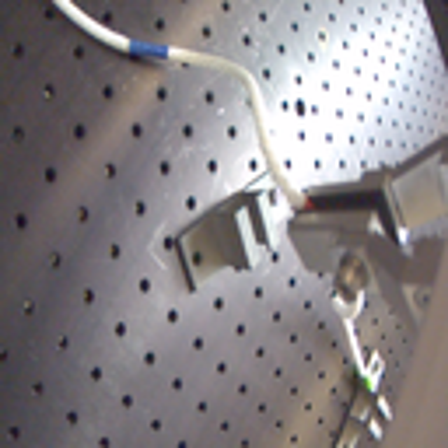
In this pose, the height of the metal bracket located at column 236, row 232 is one inch.
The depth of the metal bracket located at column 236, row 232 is nine inches.
